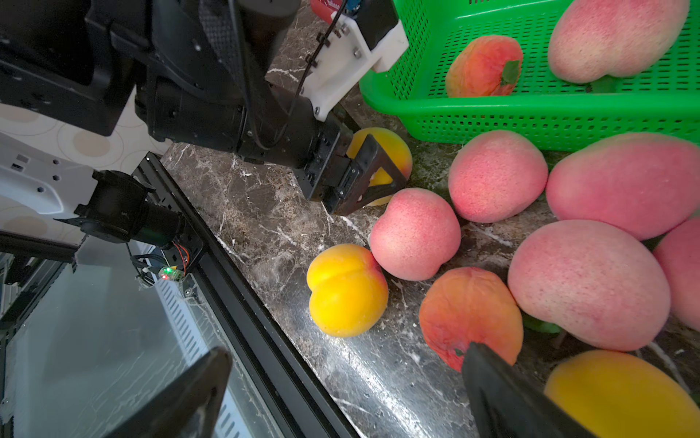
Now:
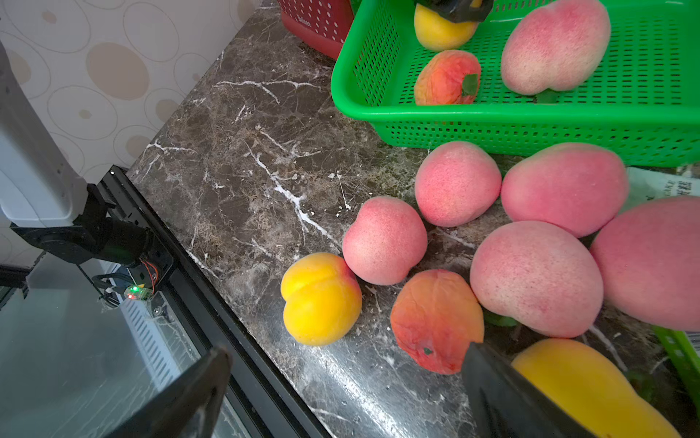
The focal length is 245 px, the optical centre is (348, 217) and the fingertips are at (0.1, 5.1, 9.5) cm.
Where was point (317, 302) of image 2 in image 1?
[343, 294]
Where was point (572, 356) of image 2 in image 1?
[622, 371]
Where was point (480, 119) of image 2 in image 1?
[526, 112]
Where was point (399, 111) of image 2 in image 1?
[432, 104]
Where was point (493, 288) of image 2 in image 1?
[537, 291]
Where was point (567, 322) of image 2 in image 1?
[625, 334]
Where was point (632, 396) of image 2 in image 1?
out of view
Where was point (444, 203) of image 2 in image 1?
[481, 197]
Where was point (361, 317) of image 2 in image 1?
[386, 312]
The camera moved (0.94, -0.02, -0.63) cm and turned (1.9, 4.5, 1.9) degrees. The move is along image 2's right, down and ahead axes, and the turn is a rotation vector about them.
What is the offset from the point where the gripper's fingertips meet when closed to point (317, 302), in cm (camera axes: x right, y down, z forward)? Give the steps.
In image 1: (343, 294)
Lens distortion: small
Corrected for the turn = (343, 294) rotated by (-1.9, -4.5, -1.9) degrees = (326, 304)
Parallax in x = 326 - 317 = 9 px, too small to triangulate
Depth by eye ≈ 21.6 cm
Right of the camera ≈ -2.8 cm
Down from the camera ≈ 7.0 cm
Offset = (right, down, depth) - fingertips = (-2.8, 7.0, 21.6) - (0.1, 5.1, 9.5) = (-2.9, 1.9, 12.1) cm
Between the fingers? no
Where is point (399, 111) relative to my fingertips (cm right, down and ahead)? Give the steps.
In image 1: (432, 104)
Lens distortion: small, but non-square pixels can throw off triangulation
Depth by eye ≈ 22.4 cm
Right of the camera ≈ 4.6 cm
Down from the camera ≈ -9.0 cm
Offset = (right, down, depth) - fingertips = (4.6, -9.0, 22.4) - (0.1, 5.1, 9.5) = (4.5, -14.1, 12.9) cm
Between the fingers? no
